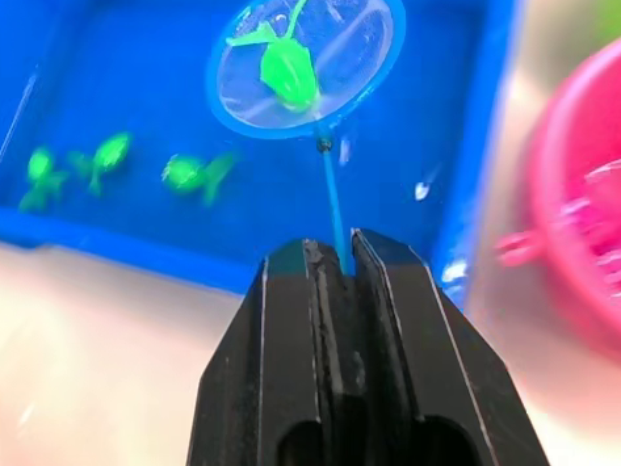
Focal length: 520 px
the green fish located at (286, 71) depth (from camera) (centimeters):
18.0
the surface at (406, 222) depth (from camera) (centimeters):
23.1
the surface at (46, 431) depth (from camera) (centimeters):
27.0
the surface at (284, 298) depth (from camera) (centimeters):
6.9
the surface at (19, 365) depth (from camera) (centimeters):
28.4
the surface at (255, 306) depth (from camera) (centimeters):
6.9
